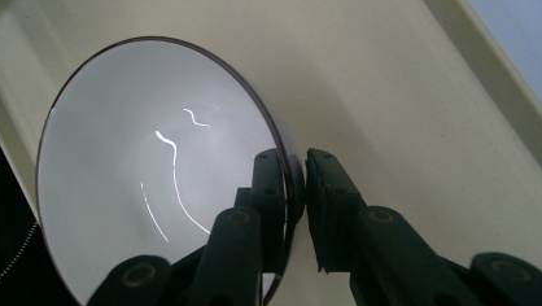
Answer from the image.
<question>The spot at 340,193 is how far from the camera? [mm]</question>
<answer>roughly 74 mm</answer>
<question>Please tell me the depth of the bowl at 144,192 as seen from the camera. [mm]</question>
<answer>roughly 132 mm</answer>
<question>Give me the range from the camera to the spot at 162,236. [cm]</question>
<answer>roughly 13.6 cm</answer>
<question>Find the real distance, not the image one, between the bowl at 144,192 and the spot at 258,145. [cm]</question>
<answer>roughly 5.8 cm</answer>
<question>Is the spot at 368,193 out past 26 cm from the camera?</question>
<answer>no</answer>
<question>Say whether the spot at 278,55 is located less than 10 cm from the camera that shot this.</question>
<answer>no</answer>
